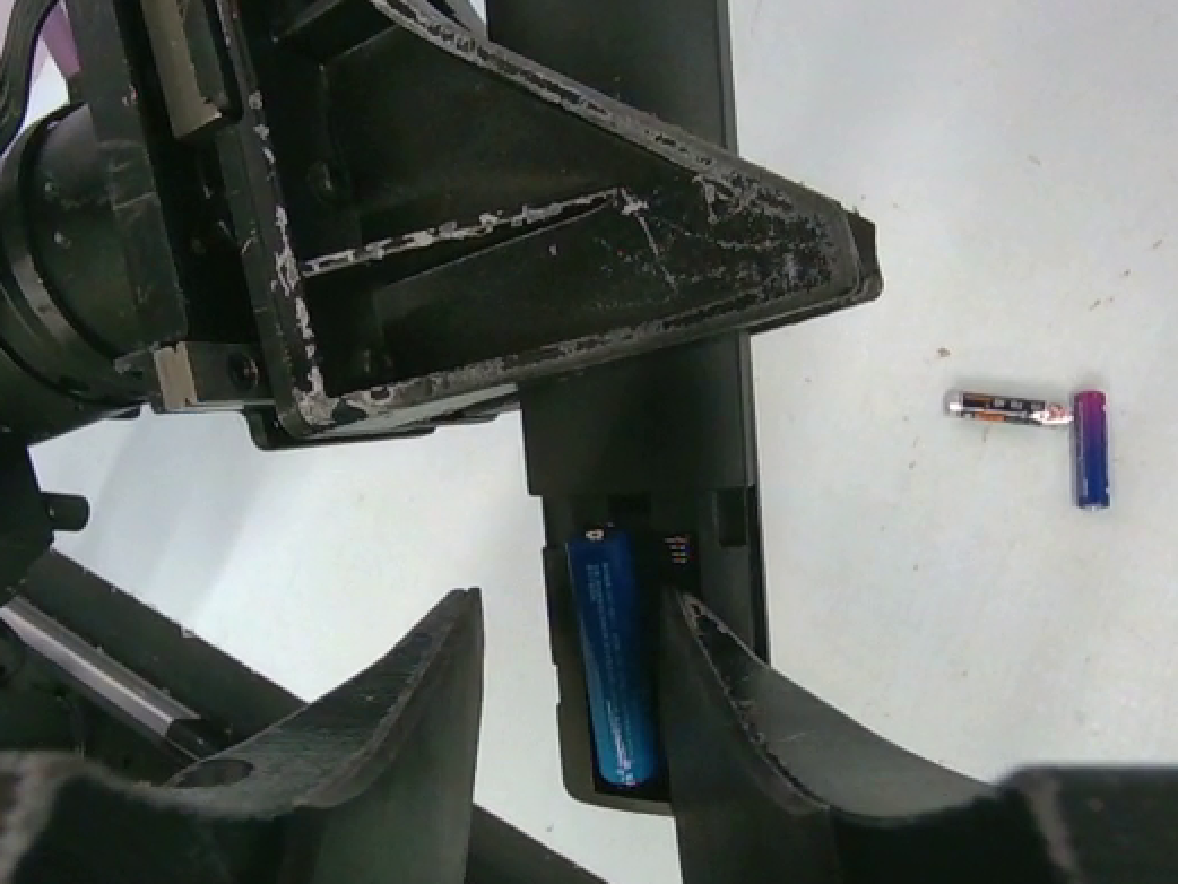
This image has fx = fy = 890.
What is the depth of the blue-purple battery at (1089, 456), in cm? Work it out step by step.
True size ≈ 4.4 cm
Endpoints: (1088, 389), (1091, 507)
Apparent size = sqrt((1091 - 1088)^2 + (507 - 389)^2) = 118 px
Depth = focal length * true size / apparent size = 890 * 4.4 / 118 = 33.2 cm
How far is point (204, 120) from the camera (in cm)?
13.3
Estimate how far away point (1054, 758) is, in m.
0.31
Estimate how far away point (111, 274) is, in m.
0.16
